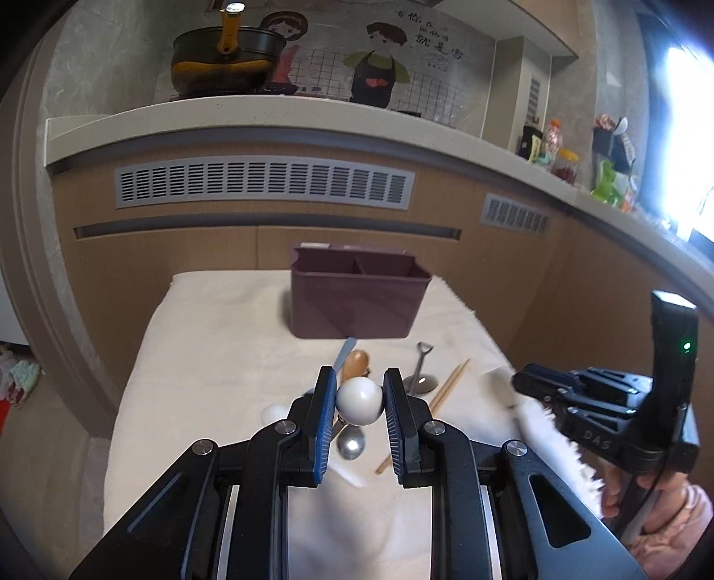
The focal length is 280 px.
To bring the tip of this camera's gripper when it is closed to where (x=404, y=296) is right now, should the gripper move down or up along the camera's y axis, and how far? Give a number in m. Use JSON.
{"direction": "up", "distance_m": 0.041}

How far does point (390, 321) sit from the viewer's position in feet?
1.249

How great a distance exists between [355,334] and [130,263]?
475 millimetres

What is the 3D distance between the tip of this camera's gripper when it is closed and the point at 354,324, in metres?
0.241

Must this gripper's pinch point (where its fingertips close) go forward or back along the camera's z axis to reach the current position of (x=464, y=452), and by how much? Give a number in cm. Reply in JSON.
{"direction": "back", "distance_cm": 7.1}

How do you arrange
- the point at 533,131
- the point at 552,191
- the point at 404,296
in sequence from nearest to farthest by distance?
the point at 404,296, the point at 552,191, the point at 533,131

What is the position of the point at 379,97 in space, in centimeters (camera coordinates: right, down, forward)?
(8.0, -76.1, 81.9)

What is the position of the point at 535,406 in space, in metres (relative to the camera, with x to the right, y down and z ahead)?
(0.252, 0.148, 0.310)

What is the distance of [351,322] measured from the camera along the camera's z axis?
0.368 m

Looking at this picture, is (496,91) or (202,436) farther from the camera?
(496,91)

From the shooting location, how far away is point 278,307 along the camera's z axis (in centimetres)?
41.9

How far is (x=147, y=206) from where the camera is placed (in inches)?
14.62

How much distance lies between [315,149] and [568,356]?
2.852ft

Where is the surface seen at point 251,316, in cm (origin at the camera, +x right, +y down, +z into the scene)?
(-15.9, 2.1, 39.1)

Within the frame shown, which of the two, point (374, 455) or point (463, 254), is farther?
point (463, 254)

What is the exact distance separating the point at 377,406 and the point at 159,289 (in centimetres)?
55.2

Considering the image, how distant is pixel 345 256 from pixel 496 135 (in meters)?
1.009

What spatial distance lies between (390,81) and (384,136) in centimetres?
67.0

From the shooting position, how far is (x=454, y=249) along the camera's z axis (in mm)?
602

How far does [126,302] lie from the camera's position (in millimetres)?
449

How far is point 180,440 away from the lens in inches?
8.10

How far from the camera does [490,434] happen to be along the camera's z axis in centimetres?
27.2

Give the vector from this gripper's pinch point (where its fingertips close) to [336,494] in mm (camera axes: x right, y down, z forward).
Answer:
(-19, 137, 71)

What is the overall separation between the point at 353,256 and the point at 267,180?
21.0 cm

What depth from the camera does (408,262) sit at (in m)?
0.413

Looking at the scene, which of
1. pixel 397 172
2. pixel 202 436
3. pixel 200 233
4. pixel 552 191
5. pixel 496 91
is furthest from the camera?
pixel 496 91

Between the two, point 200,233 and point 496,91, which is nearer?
point 200,233
